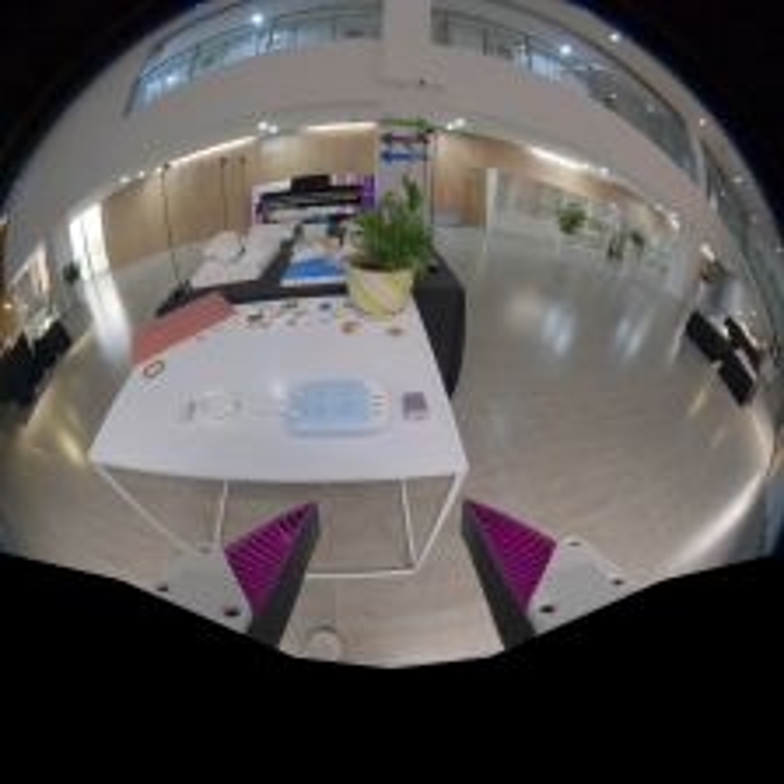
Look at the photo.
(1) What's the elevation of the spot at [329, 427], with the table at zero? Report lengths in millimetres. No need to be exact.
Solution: It's 23 millimetres up.
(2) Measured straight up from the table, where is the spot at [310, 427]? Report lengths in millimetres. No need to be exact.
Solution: It's 23 millimetres up.
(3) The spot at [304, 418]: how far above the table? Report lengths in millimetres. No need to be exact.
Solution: It's 29 millimetres up.
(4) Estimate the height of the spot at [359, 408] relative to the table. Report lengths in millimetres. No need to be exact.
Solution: It's 31 millimetres up.
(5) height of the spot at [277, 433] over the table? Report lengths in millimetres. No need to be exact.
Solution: Its height is 0 millimetres.
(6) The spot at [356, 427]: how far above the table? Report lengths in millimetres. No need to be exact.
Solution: Its height is 22 millimetres.
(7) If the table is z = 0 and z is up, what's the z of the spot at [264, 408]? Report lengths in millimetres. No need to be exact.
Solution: Its height is 0 millimetres.
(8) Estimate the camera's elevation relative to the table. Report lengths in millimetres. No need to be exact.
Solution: The camera is at 399 millimetres.
